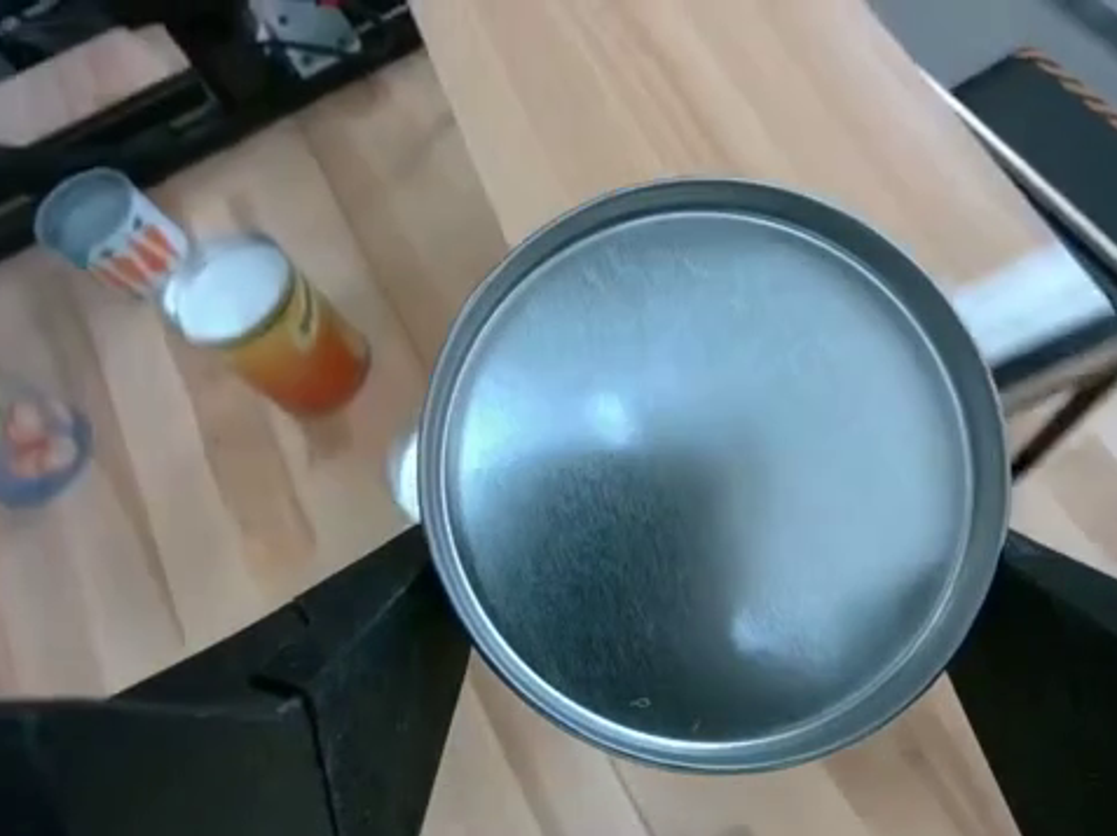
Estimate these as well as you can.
Operator: Am I right that the can near (244, 307) is wider than 10 cm? Yes or no?
Robot: No
Operator: How much length does the can near (244, 307) have in cm? A rough figure will do. Answer in a sentence.
Robot: I'd put the can near (244, 307) at 11 cm.
